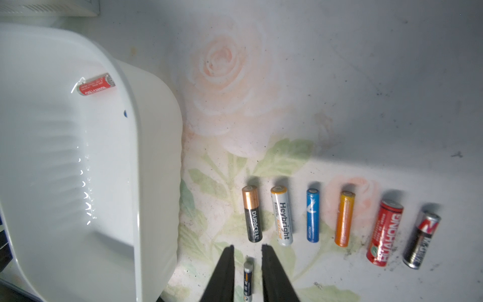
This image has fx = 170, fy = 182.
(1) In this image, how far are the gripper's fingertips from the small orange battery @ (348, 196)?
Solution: 0.091 metres
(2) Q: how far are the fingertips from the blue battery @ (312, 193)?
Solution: 0.074 metres
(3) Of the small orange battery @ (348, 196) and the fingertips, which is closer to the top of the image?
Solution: the small orange battery @ (348, 196)
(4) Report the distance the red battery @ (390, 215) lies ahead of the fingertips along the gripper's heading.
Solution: 0.031 metres
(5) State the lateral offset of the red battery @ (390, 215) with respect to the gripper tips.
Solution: 0.107 metres to the right
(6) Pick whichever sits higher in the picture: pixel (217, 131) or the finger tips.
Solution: pixel (217, 131)
